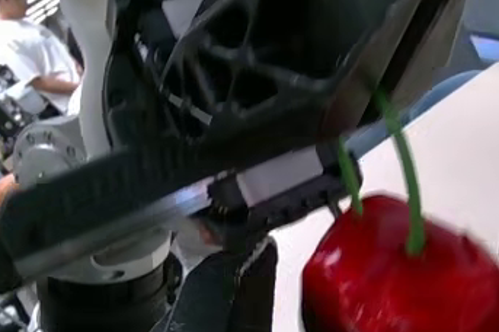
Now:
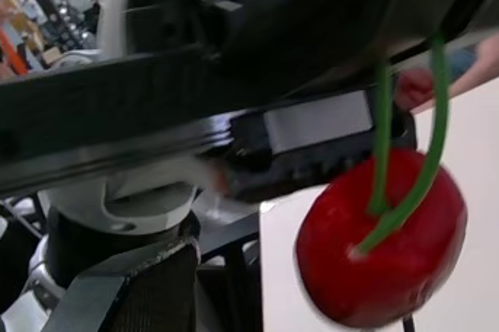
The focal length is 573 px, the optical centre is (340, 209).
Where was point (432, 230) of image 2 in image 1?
moved
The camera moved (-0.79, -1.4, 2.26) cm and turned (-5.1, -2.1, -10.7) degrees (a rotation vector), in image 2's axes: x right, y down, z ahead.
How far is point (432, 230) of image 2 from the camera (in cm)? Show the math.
Same point in image 1: it moved, so can't triangulate
Estimated depth ≈ 8.8 cm
